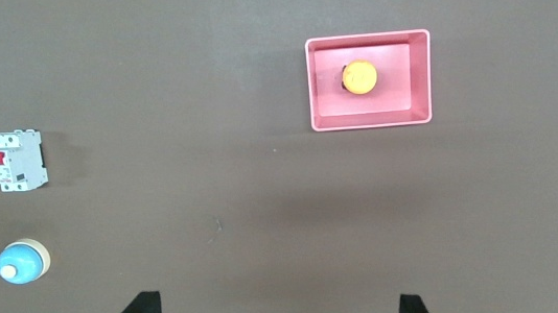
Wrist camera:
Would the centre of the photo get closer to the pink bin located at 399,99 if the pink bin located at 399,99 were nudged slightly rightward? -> no
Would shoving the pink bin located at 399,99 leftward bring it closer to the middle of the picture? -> yes
